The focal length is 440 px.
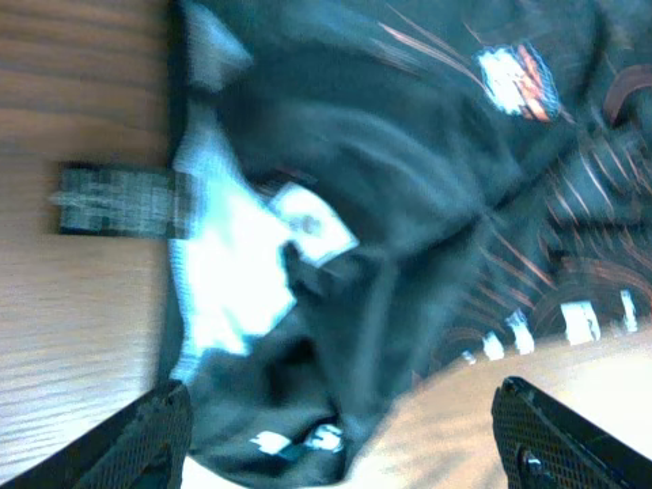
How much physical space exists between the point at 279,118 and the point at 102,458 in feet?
0.569

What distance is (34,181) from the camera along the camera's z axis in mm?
177

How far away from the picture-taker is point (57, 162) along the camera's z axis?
0.180 metres

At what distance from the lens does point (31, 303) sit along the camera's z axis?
6.90 inches

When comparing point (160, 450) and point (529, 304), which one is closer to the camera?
point (160, 450)

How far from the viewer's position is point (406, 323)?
22.8cm

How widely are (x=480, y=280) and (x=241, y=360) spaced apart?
0.455ft

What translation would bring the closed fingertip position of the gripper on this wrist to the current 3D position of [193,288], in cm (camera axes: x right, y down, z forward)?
(-6.1, -1.5, 10.1)

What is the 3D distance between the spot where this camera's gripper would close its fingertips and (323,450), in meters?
0.131

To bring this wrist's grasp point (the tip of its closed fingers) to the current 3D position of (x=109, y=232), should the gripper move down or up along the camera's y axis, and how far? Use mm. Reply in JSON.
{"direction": "up", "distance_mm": 39}

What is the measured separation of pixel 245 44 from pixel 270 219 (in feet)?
0.273

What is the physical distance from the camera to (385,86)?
234 millimetres

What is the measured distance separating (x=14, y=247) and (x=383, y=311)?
161 millimetres

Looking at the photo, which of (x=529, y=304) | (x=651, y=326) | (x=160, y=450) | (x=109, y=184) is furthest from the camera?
(x=651, y=326)

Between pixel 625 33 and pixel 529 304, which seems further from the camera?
pixel 625 33

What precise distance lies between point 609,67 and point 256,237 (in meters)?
0.274

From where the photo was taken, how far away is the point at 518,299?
258 mm

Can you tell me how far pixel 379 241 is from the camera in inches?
8.94

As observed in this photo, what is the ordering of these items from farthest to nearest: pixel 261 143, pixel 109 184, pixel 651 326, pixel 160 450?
pixel 651 326
pixel 261 143
pixel 109 184
pixel 160 450

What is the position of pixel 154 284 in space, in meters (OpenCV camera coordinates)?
(-0.073, 0.017, 0.191)

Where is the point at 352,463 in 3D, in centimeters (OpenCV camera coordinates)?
(1.3, 10.8, 21.5)

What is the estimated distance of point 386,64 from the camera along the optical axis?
234mm

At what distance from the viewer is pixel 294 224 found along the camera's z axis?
21.2cm

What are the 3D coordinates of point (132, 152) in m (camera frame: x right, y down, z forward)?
(-0.082, -0.039, 0.190)

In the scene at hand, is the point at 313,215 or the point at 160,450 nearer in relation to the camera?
the point at 160,450

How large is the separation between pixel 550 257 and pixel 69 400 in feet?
0.867

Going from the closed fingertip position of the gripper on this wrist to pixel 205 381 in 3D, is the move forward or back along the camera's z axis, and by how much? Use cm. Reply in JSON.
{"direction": "forward", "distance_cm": 9.9}
